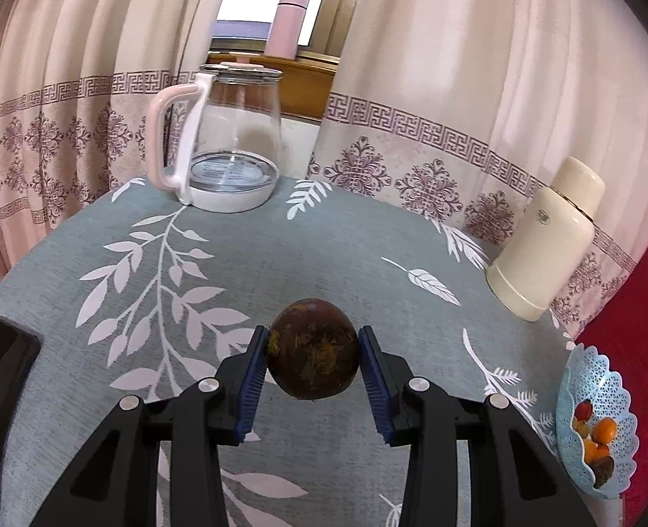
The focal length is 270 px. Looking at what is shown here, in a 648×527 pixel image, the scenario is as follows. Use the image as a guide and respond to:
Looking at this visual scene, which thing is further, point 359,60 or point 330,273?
point 359,60

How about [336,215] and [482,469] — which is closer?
[482,469]

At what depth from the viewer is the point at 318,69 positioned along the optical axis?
1.397ft

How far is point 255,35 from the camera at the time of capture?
485mm

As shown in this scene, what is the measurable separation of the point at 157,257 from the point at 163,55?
1.419 feet

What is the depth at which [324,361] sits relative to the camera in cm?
10.3

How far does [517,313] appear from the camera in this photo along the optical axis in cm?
33.0

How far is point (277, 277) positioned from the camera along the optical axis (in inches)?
10.22

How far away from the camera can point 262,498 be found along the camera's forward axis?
110mm

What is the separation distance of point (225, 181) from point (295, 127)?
0.245m

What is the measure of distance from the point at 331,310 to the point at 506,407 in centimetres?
7.8

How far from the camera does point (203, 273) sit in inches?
9.24

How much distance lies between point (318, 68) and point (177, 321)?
491 millimetres

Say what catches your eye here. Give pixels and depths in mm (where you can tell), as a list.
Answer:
- pink handle (157,133): 229 mm
- dark brown round fruit (313,350): 103 mm
- blue lattice fruit bowl (621,405)
- cream thermos (545,240): 286 mm
- grey leaf-patterned tablecloth (269,258): 278 mm

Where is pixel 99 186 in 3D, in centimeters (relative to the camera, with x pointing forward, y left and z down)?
(49.5, 55.9, -19.7)

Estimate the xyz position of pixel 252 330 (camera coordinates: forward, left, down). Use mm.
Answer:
(205, 56, 52)

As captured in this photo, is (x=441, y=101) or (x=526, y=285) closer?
(x=526, y=285)

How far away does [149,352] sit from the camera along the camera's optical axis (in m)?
0.159
